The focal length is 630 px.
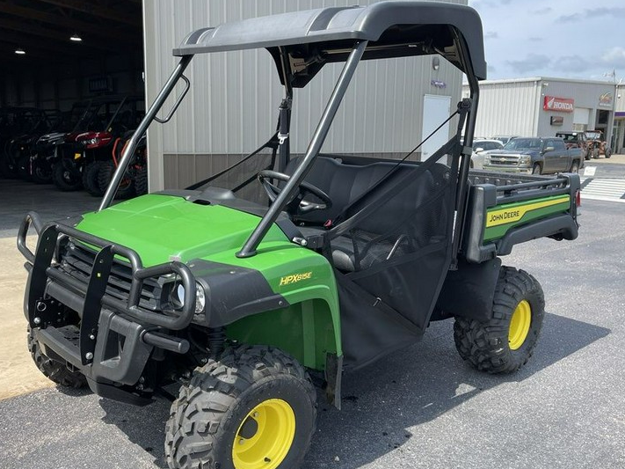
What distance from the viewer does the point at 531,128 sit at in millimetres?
37678

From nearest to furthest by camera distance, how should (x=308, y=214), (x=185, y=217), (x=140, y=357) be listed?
(x=140, y=357)
(x=185, y=217)
(x=308, y=214)

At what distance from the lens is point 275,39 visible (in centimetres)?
292

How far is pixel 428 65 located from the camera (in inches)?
480

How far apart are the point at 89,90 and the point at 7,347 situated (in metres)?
20.6

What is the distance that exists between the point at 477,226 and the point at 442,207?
11.6 inches

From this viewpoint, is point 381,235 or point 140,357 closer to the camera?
point 140,357

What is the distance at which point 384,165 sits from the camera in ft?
12.7

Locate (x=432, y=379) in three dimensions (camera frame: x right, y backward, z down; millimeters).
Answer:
(759, -3963, 916)

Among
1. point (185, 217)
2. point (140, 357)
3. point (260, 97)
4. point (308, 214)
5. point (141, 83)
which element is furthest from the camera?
point (141, 83)

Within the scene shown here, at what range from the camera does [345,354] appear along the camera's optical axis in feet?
9.86

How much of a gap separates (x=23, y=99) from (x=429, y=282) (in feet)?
92.6

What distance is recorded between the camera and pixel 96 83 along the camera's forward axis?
22124mm

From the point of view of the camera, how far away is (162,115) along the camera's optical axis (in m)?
8.11

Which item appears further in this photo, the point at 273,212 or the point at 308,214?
the point at 308,214

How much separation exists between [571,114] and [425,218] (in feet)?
135

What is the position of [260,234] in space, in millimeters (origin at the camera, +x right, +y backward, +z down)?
(-215, -2584, 0)

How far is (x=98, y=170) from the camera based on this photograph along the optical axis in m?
11.9

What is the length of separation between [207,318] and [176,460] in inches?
23.8

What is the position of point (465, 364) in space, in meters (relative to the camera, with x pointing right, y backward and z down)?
(1.02, -4.20, 0.87)

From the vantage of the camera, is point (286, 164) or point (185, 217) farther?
point (286, 164)

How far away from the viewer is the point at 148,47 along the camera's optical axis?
7.61 metres

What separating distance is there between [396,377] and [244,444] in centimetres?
155
